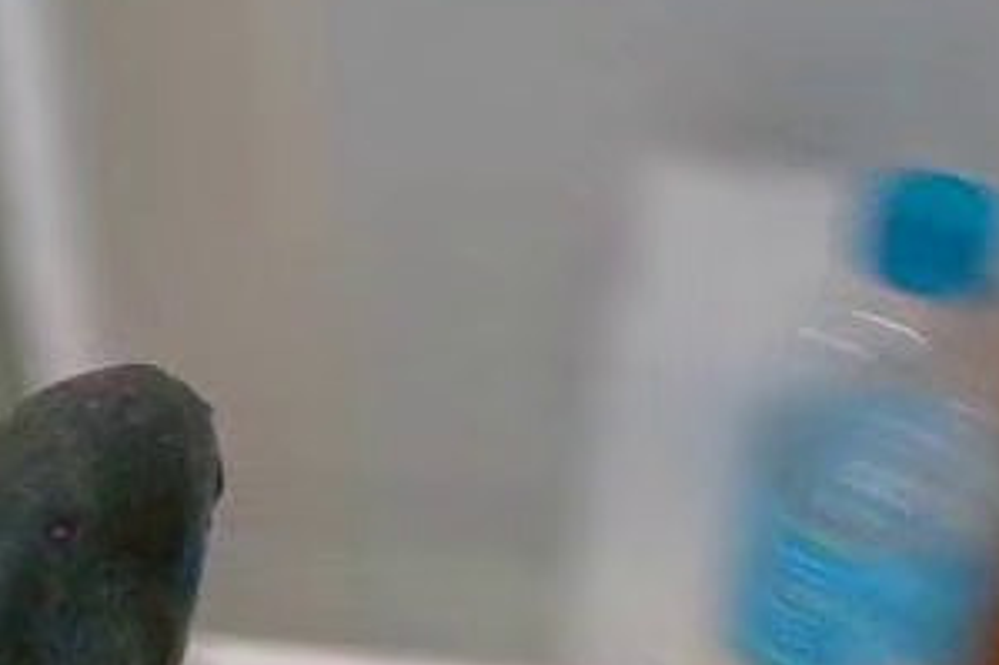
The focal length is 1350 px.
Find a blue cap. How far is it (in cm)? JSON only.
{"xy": [933, 228], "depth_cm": 26.1}
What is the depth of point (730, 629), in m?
0.31
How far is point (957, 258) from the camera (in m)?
0.26
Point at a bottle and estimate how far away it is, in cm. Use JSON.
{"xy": [880, 489], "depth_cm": 29.7}
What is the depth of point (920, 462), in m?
0.30
